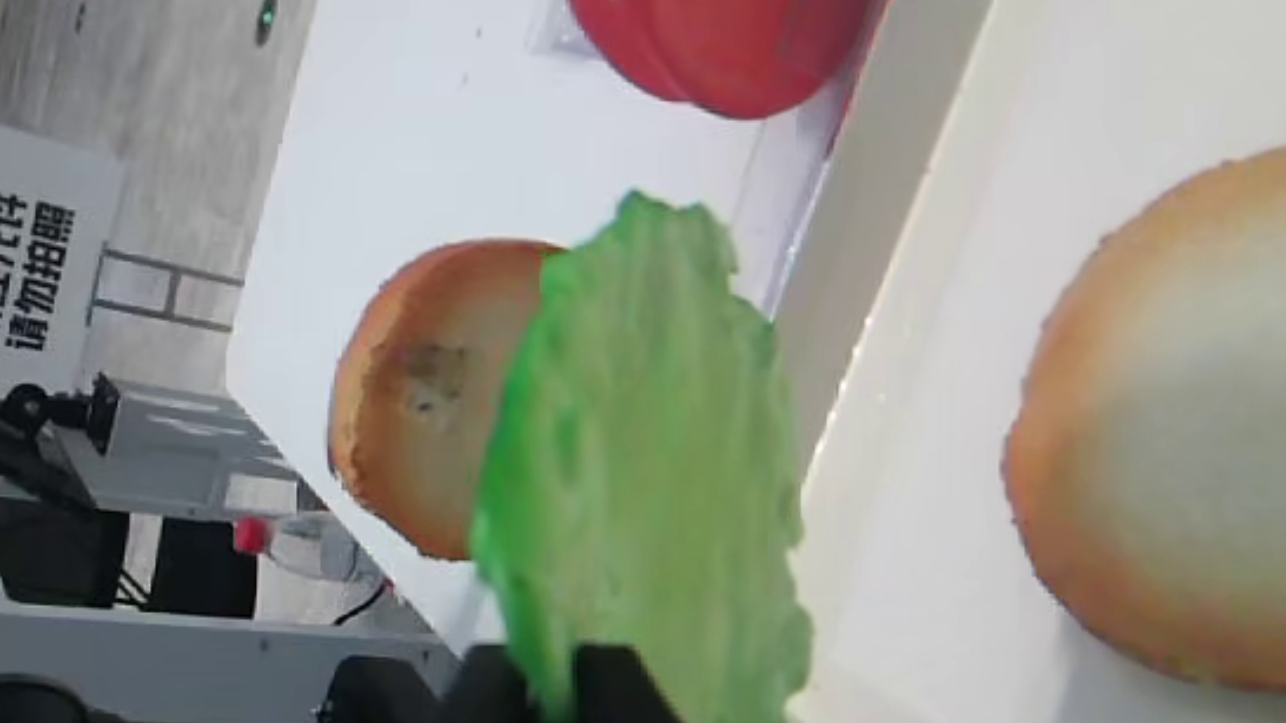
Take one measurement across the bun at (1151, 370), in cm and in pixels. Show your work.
Actual size ≈ 8.3 cm
Edge pixels: (1151, 206), (1151, 665)
Size in pixels = 665 - 206 = 459 px
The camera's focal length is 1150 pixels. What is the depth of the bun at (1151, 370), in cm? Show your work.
Distance from the camera = focal length * actual size / size in pixels = 1150 * 8.3 / 459 = 20.8 cm
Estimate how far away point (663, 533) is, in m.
0.132
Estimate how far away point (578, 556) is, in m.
0.117
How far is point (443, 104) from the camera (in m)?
0.510
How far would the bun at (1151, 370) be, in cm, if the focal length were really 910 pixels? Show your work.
Distance from the camera = focal length * actual size / size in pixels = 910 * 8.3 / 459 = 16.5 cm
